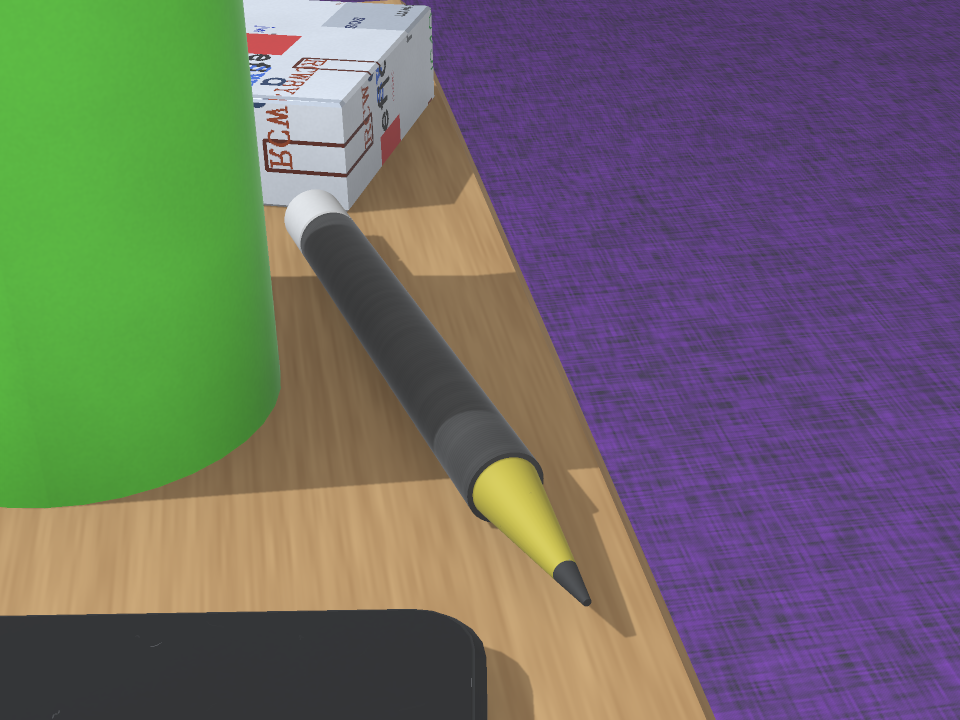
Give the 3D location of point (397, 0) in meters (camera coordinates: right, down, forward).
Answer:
(-0.028, -0.121, 0.494)

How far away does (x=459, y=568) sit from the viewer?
224mm

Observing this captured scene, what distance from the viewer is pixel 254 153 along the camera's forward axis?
0.247 m

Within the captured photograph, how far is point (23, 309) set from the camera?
0.728ft

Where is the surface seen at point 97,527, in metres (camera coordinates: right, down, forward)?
(-0.061, 0.027, 0.235)

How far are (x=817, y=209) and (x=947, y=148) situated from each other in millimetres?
351

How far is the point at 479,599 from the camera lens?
21.7 centimetres

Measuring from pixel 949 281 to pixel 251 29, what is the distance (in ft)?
5.752

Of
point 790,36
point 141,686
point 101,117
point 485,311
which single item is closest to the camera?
point 141,686

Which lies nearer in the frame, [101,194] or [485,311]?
[101,194]

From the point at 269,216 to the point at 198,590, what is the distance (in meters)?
0.138

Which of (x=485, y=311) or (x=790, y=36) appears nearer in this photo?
(x=485, y=311)

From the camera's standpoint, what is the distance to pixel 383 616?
20.2 cm

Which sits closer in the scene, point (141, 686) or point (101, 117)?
point (141, 686)

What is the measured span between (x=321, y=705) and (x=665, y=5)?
309.6 centimetres

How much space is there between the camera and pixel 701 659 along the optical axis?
4.387ft

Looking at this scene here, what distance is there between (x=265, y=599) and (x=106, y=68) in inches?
3.19

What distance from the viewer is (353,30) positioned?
1.233 ft

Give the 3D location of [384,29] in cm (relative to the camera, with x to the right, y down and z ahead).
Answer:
(-2.5, -8.5, 37.6)

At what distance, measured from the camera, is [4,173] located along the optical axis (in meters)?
0.211

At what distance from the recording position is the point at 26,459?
235 millimetres

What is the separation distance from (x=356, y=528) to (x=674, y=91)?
2519mm

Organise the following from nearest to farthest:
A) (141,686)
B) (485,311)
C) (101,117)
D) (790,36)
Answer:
(141,686) < (101,117) < (485,311) < (790,36)
